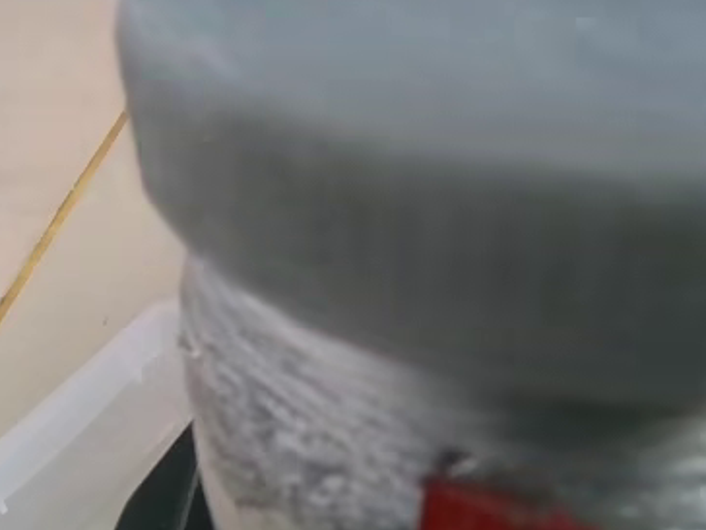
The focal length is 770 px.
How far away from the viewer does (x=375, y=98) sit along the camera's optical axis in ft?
0.183

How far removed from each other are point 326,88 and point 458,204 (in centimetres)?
1.4

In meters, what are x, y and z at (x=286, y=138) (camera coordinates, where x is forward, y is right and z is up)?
(0.055, -0.005, 0.009)

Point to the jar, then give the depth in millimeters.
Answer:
(545, 474), 50 millimeters

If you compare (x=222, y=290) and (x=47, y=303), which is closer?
(x=222, y=290)

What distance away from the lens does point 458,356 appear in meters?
0.052

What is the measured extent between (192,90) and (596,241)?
0.033 metres

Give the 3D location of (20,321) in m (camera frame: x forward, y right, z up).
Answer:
(0.296, -0.127, -0.022)

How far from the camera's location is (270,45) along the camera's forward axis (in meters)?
0.062

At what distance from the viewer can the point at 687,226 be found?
4.8cm

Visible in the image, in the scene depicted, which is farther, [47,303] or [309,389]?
[47,303]

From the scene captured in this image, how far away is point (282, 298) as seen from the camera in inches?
2.28

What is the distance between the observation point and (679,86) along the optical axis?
0.188ft

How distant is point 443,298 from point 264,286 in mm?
14

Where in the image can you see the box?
(43,511)

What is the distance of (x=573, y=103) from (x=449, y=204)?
1.3 cm

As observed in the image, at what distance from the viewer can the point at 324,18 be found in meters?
0.066

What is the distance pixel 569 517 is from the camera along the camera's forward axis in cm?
4.8
